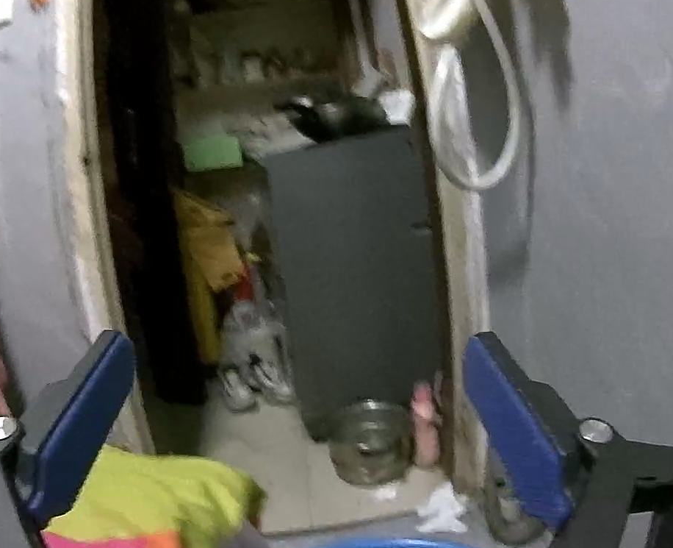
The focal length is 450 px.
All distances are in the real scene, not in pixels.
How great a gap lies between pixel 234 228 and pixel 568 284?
4.695 feet

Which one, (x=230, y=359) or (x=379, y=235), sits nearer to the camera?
(x=379, y=235)

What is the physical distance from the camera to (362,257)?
1205 mm

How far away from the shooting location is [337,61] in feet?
6.417

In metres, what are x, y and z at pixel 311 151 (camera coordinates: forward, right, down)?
(1.132, -0.062, -0.315)

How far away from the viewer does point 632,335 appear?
1.773 feet

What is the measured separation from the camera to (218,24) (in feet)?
6.107

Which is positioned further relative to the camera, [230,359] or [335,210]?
[230,359]

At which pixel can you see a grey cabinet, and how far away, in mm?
[356,265], 1204 mm

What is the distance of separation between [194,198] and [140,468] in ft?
4.848

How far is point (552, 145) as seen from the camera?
674 millimetres

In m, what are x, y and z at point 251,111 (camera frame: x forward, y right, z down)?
(1.957, -0.387, -0.744)

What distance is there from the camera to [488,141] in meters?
0.795

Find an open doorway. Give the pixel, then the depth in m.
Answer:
(268,132), 1.977 m

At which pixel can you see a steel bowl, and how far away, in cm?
[371,441], 108.4 cm

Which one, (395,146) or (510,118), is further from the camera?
(395,146)

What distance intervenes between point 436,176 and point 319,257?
42.7 cm

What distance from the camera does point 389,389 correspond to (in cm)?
127.3

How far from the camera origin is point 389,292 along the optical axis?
4.039 ft

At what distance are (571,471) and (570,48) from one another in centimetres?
67.0
